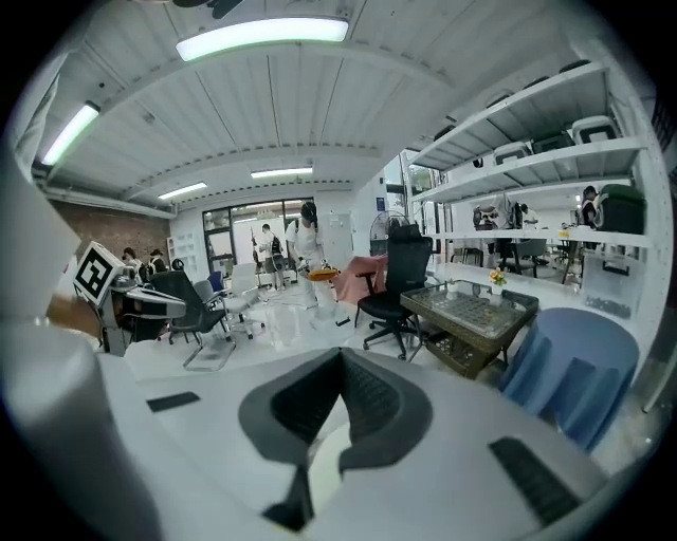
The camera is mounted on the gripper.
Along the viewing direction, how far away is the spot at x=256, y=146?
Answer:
2.249 m
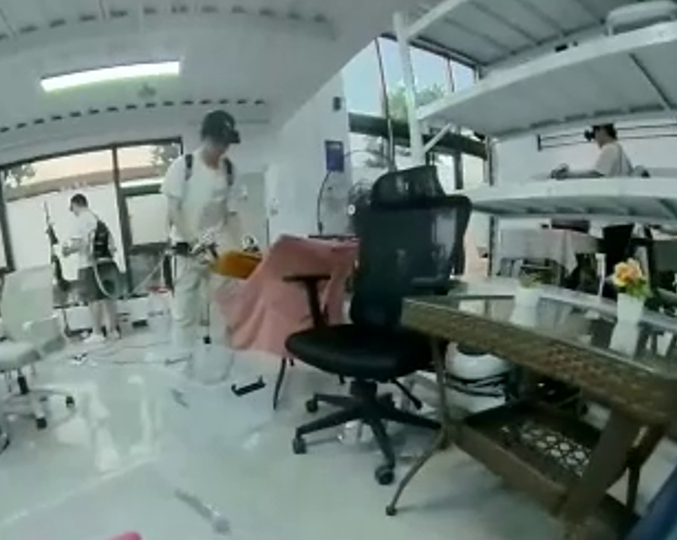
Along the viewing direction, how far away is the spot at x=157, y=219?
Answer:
4.470 m
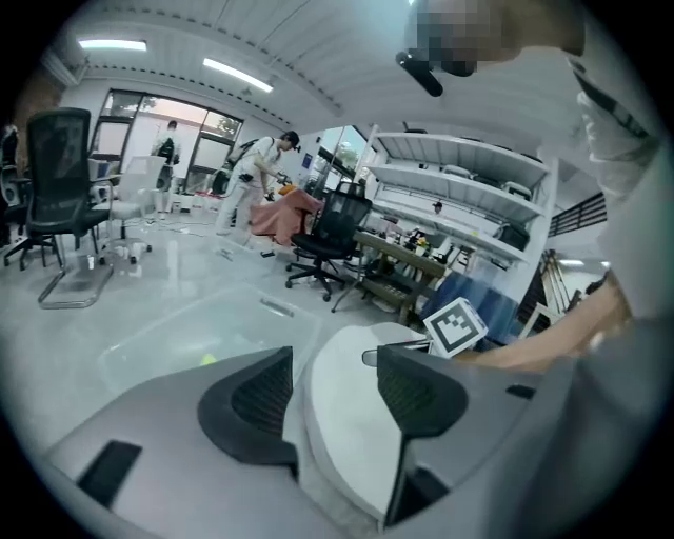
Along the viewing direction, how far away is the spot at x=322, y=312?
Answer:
1.227 m
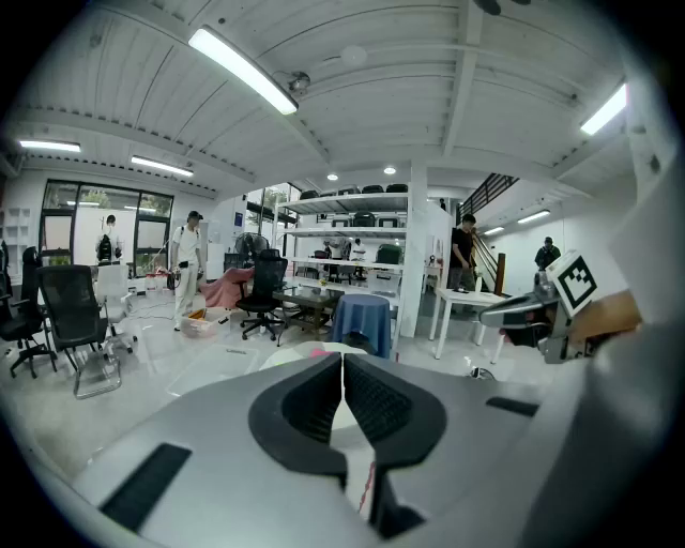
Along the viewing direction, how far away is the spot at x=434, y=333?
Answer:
2.071 m
